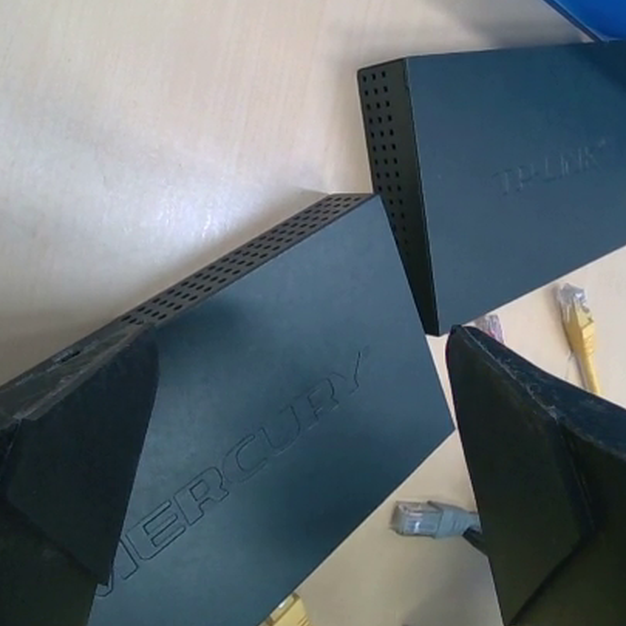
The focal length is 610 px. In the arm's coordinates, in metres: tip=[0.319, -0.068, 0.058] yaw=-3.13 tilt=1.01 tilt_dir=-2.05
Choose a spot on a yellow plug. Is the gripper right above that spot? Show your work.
Yellow plug: pixel (577, 317)
Going straight down, the gripper lands at: (251, 326)
Gap right in the picture ≈ 0.206 m
Gap up in the picture ≈ -0.015 m
Picture right, in the arm's axes = (cos(yaw), sin(yaw)) = (cos(-3.13), sin(-3.13)) = (-1.000, -0.012)
Picture up, in the arm's axes = (-sin(yaw), cos(yaw)) = (0.012, -1.000)
Move = gap right · picture right + gap up · picture up = 0.206 · (-1.000, -0.012) + (-0.015) · (0.012, -1.000) = (-0.206, 0.013) m
Goal = tip + move = (0.319, -0.068) + (-0.206, 0.013) = (0.113, -0.055) m
Distance to move = √((-0.206)² + 0.013²) = 0.206 m
Lined up (within 0.02 m)? 0.206 ≥ 0.02, so no
